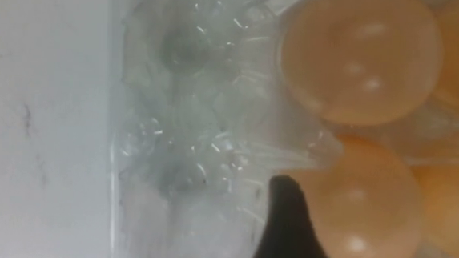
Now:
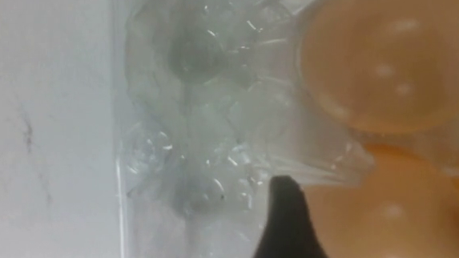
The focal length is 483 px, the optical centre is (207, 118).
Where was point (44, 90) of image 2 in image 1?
[43, 78]
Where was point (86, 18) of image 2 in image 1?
[85, 12]
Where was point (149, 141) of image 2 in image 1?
[142, 126]
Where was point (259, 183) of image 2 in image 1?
[239, 168]
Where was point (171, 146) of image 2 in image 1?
[161, 131]
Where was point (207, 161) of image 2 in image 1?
[192, 147]
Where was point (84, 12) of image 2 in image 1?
[83, 6]
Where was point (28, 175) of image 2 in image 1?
[26, 156]
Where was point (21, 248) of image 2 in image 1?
[17, 224]
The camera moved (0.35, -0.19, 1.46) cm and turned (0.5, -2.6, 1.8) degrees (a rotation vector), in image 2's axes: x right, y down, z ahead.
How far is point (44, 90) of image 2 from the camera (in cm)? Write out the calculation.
Match in image 1: (43, 78)
Lens distortion: small
With the camera's turn undone = (43, 78) rotated by (-0.5, 2.6, -1.8) degrees = (66, 88)
Disparity in x = 66 − 44 = 22 px
Pixels from centre = 66 − 207 = -141 px
Depth = (focal length × move right − pixels from centre × move ahead) ÷ disparity = (483 × 0.35 − (-141) × 1.46) ÷ 22 = (169.05 − (-205.86)) ÷ 22 = 374.91 ÷ 22 = 17.0 cm
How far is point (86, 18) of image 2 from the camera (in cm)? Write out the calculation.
Match in image 1: (85, 12)
Lens distortion: small
With the camera's turn undone = (85, 12) rotated by (-0.5, 2.6, -1.8) degrees = (105, 21)
Disparity in x = 105 − 86 = 19 px
Pixels from centre = 105 − 207 = -102 px
Depth = (focal length × move right − pixels from centre × move ahead) ÷ disparity = (483 × 0.35 − (-102) × 1.46) ÷ 19 = (169.05 − (-148.92)) ÷ 19 = 317.97 ÷ 19 = 16.7 cm
